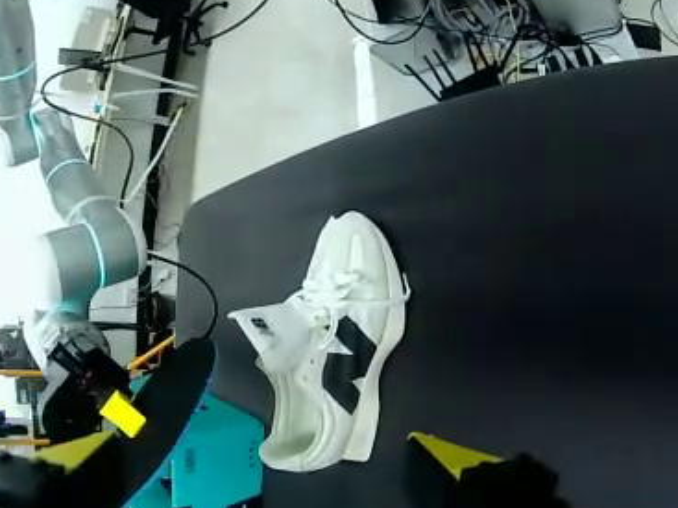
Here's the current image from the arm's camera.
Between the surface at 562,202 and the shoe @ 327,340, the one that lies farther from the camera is the shoe @ 327,340.
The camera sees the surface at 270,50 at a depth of 2.14 m.
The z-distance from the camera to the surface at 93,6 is 2.74 m.
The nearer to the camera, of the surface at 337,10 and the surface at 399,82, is the surface at 399,82.
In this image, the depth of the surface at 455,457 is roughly 0.08 m.
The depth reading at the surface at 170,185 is 3.09 m.
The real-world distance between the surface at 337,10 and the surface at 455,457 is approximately 2.09 m.
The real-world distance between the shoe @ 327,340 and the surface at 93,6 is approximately 4.22 m.
